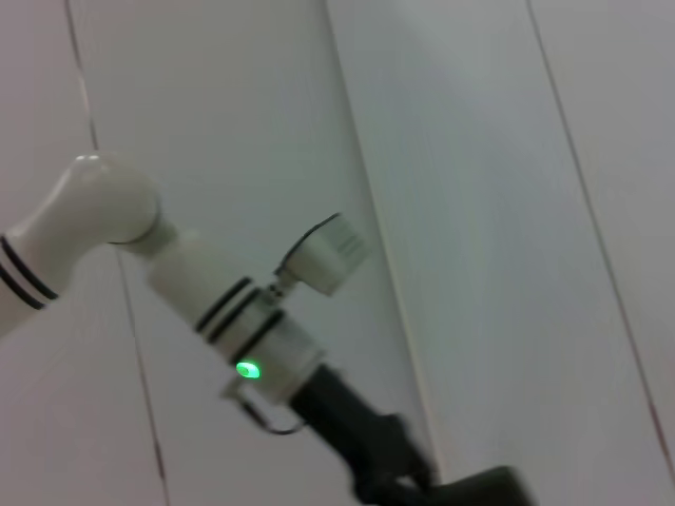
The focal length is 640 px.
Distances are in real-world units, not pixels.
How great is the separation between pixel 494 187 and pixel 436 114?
0.15 metres

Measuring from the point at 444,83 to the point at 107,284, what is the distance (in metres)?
0.51

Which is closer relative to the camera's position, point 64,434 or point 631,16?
point 631,16

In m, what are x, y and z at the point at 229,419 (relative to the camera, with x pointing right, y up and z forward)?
(-0.158, -0.226, 0.881)

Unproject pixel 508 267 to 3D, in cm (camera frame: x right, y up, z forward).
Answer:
(19.3, -1.5, 75.3)

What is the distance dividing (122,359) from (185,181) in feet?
0.86

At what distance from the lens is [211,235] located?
0.93 meters

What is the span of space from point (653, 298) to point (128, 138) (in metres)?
0.69

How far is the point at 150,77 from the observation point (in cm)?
92.7

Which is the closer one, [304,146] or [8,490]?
[8,490]

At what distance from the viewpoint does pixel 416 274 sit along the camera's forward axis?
94.8cm

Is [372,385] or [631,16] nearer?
[631,16]

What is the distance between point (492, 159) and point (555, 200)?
0.366 ft

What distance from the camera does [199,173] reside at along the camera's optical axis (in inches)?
36.76

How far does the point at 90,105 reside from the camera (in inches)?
34.79

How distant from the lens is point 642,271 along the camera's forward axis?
23.05 inches

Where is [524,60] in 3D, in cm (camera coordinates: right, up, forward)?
(19.2, 20.7, 68.6)

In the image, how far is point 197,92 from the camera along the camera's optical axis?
955 millimetres

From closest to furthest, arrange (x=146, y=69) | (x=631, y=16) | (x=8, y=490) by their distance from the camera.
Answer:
(x=631, y=16)
(x=8, y=490)
(x=146, y=69)

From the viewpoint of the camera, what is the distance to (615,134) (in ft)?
1.94

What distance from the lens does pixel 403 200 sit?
95.2 centimetres

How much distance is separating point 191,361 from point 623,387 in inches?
21.33

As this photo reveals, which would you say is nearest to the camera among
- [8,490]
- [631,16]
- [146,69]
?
[631,16]
